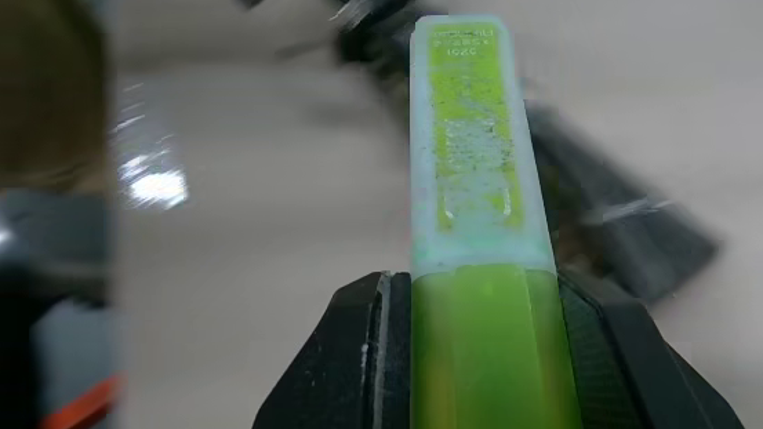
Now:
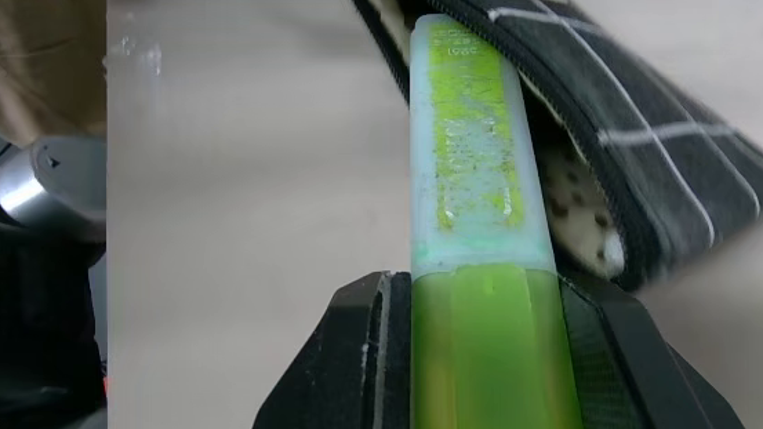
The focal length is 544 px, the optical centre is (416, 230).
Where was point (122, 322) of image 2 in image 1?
[140, 365]
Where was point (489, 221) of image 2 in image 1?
moved
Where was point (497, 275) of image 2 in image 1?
moved
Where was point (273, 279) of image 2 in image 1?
[288, 326]
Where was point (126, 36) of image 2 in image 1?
[138, 101]
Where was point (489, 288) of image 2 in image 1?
moved
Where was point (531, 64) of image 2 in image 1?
moved
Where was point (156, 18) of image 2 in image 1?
[168, 87]
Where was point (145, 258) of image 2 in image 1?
[162, 305]
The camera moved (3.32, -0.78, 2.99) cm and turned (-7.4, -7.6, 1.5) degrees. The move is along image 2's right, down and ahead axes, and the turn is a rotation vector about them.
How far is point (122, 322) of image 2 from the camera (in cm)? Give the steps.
Match in image 1: (140, 365)
Lens distortion: small
Corrected for the turn = (140, 365) rotated by (7.4, 7.6, -1.5) degrees = (233, 293)
Disparity in x = 233 − 122 = 111 px
Pixels from centre = 233 − 416 = -183 px
Depth = (focal length × move right − pixels from centre × move ahead) ÷ disparity = (544 × 3.32 − (-183) × 2.99) ÷ 111 = (1806.08 − (-547.17)) ÷ 111 = 2353.25 ÷ 111 = 21.2 cm
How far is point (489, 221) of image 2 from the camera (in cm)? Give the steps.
Match in image 1: it moved, so can't triangulate
Depth ≈ 9.5 cm
